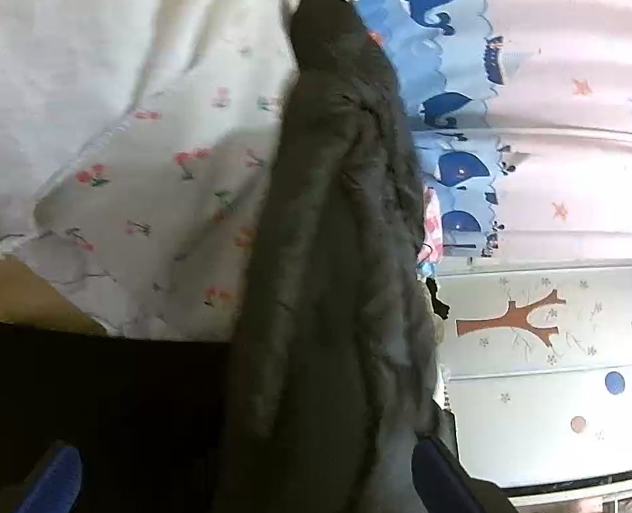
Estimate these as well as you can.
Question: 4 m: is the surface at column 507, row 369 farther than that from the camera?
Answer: No.

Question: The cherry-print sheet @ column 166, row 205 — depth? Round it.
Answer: 0.2 m.

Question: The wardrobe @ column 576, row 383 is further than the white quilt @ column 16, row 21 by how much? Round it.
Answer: 1.6 m.

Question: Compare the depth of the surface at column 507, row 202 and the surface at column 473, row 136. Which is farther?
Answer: The surface at column 507, row 202.

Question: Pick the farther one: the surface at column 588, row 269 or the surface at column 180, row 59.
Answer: The surface at column 588, row 269.

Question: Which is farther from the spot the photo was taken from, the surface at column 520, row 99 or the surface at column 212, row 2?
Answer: The surface at column 520, row 99.

